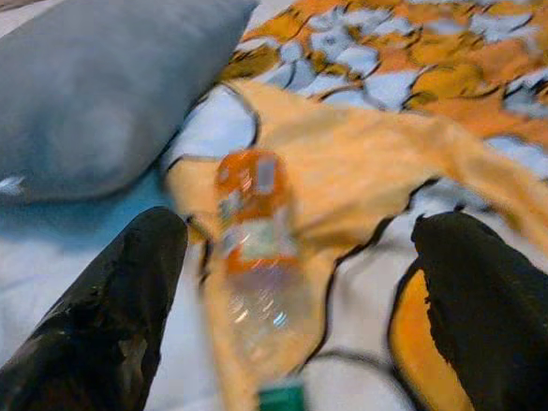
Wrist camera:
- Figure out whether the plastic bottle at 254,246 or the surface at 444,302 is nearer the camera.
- the surface at 444,302
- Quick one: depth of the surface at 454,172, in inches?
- 12.9 in
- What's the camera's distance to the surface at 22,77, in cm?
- 30.1 cm
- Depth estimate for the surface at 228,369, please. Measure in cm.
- 25.1 cm
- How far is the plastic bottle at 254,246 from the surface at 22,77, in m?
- 0.229 m
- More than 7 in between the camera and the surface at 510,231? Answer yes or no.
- yes
